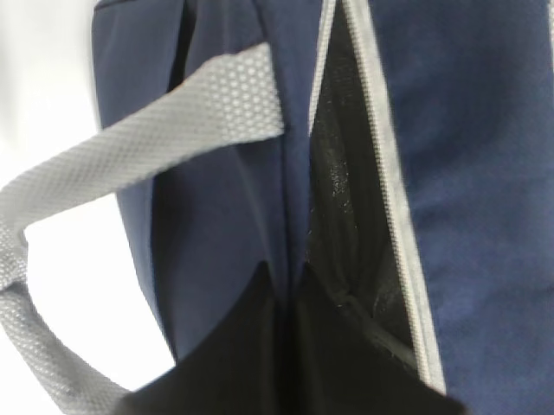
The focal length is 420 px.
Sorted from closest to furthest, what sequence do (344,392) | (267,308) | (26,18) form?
(344,392) → (267,308) → (26,18)

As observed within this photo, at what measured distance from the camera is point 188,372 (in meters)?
0.07

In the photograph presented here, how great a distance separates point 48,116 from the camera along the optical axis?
0.886 feet

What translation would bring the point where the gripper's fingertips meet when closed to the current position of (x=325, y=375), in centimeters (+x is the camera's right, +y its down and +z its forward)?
(0.5, -0.4, -5.4)

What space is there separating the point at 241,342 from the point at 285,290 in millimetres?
31

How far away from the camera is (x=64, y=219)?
281mm

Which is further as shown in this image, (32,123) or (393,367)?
(32,123)

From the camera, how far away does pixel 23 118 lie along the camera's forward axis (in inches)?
10.49

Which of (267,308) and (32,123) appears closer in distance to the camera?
(267,308)

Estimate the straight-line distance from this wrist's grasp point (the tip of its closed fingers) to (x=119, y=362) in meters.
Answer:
0.23

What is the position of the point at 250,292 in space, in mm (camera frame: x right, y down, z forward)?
(-6, 23, 97)

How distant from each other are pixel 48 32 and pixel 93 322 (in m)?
0.19

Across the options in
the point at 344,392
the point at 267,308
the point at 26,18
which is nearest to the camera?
the point at 344,392

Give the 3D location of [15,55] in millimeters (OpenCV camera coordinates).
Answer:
(-159, -84, 261)

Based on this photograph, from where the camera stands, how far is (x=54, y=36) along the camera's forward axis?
26.6 centimetres

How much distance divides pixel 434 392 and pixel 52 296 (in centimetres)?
28.4

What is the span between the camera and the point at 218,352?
0.07m

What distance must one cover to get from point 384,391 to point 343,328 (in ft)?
0.07

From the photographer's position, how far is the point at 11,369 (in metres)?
0.28

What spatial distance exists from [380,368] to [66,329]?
0.28m

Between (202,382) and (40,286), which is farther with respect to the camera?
(40,286)

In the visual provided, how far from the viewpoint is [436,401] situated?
59 mm

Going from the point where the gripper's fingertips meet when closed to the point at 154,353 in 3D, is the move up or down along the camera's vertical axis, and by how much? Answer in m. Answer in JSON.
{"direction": "down", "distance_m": 0.084}

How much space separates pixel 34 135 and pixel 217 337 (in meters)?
0.25

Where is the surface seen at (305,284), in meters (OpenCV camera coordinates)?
(0.007, 0.022, 0.102)

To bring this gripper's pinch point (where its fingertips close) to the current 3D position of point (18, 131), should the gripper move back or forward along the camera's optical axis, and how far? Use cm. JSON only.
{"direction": "forward", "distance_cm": 14.6}

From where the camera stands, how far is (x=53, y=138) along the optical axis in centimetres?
27.3
